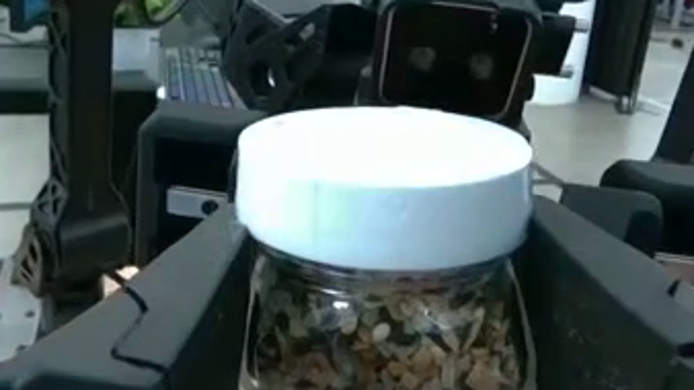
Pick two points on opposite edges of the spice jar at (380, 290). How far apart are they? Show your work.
Real size: about 3.6 cm
Edges: (251, 290), (518, 290)
Size in pixels = 518 - 251 = 267 px
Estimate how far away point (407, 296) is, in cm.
8.3
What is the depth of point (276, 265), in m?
0.09
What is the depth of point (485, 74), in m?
0.21
